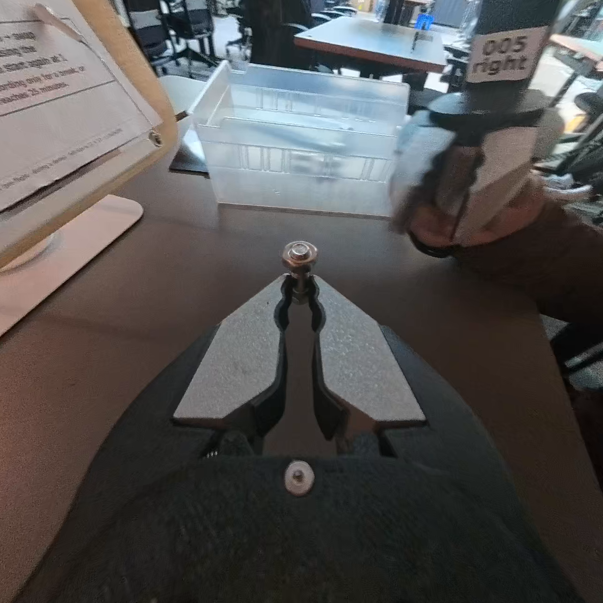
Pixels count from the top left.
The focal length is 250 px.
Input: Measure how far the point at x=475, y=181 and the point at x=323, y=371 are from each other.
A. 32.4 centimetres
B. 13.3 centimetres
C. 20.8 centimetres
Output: B
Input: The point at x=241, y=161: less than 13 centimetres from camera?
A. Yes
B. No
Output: B
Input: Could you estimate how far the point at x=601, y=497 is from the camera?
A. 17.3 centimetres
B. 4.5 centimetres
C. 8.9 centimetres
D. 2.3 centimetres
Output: A
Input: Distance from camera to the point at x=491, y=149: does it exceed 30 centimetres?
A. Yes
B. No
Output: B
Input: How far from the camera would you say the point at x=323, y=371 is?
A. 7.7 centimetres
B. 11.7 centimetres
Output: A
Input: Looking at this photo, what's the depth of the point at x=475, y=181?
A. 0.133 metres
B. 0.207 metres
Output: A
